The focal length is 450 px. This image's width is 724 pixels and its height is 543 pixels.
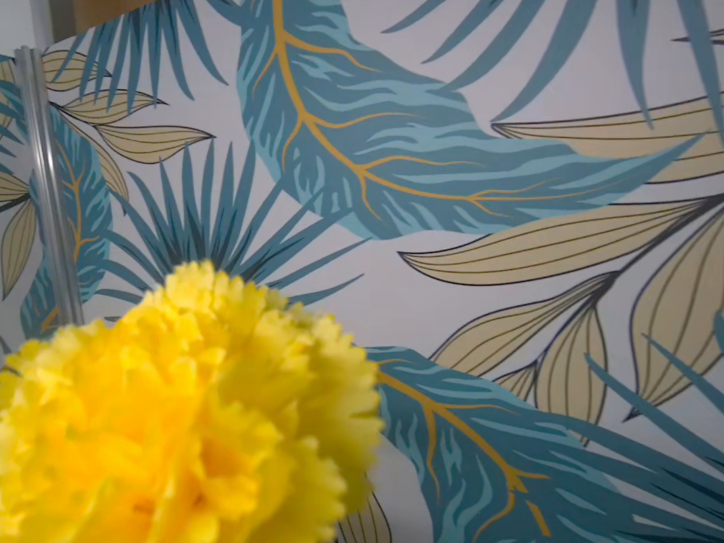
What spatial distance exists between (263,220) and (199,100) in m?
0.194

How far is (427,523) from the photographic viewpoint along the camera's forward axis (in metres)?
0.625

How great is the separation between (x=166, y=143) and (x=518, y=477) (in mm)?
643

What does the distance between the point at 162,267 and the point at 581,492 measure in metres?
0.634

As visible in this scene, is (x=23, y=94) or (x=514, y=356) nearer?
(x=514, y=356)

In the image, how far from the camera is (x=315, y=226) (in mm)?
622

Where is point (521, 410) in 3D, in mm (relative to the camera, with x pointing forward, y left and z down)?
(570, -170, 150)

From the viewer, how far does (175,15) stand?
0.637 m

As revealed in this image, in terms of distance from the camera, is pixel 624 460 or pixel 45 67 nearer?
pixel 624 460

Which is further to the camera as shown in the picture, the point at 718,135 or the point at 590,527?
the point at 590,527

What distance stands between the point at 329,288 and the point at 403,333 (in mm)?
112

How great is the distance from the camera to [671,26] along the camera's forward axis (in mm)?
486

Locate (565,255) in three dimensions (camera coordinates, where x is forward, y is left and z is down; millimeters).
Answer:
(537, -198, -13)

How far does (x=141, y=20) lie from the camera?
655mm

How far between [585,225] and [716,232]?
0.311 feet

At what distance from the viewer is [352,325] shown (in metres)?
0.625

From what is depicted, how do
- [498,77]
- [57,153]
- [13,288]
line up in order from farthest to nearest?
[57,153] → [13,288] → [498,77]

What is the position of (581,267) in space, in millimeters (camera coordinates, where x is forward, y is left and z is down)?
(533, -211, -1)

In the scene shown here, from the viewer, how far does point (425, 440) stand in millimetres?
611

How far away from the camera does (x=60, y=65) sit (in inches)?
28.24

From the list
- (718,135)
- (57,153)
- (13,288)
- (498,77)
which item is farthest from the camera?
(57,153)

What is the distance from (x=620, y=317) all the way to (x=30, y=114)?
0.919 metres

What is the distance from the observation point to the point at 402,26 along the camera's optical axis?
554 millimetres
